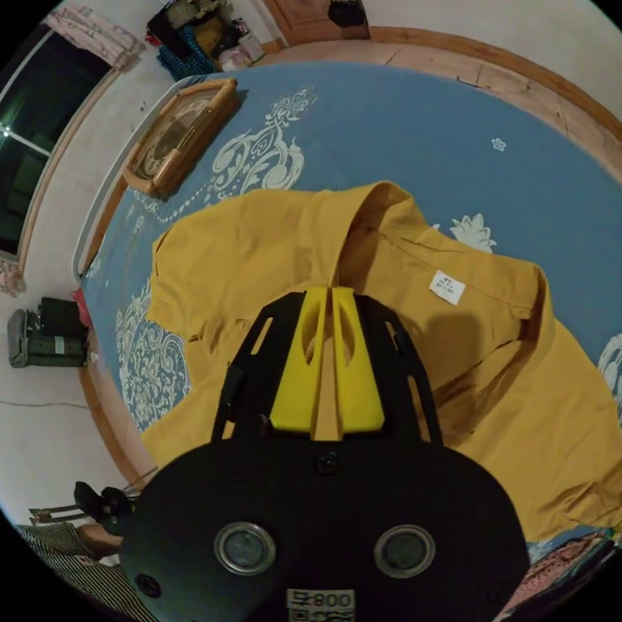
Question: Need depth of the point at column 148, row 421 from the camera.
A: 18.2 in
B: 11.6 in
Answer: A: 18.2 in

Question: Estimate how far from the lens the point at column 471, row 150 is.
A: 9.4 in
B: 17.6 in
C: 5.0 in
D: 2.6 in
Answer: A: 9.4 in

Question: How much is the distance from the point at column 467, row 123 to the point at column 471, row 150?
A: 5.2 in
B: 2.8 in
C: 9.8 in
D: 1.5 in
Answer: B: 2.8 in

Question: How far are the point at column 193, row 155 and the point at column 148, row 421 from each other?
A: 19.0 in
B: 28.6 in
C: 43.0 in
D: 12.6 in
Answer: B: 28.6 in

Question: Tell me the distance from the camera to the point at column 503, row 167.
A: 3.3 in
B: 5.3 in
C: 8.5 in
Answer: C: 8.5 in

